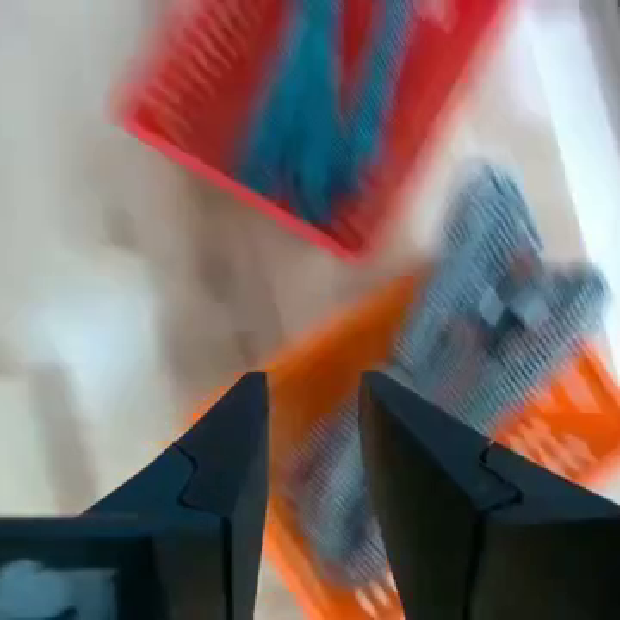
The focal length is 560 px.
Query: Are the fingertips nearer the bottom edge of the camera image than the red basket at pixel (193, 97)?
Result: yep
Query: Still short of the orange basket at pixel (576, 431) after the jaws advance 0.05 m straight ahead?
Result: yep
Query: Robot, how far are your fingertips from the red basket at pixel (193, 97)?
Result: 0.173 m
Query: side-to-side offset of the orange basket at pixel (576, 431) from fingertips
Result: right by 0.116 m
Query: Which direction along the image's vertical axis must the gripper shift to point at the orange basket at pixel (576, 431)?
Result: down
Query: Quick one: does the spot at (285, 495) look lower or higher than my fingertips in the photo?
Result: lower
